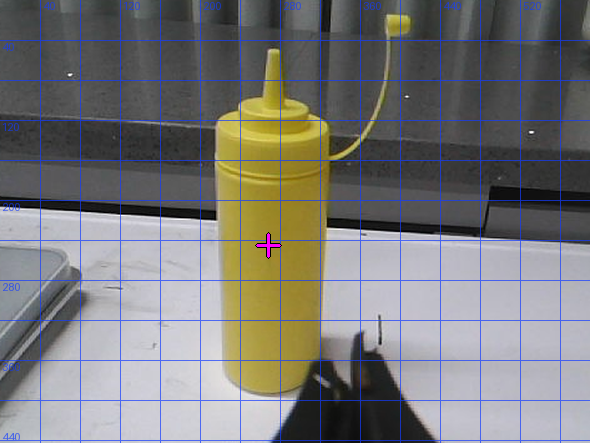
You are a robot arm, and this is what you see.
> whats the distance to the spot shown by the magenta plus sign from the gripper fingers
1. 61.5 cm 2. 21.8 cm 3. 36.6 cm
2
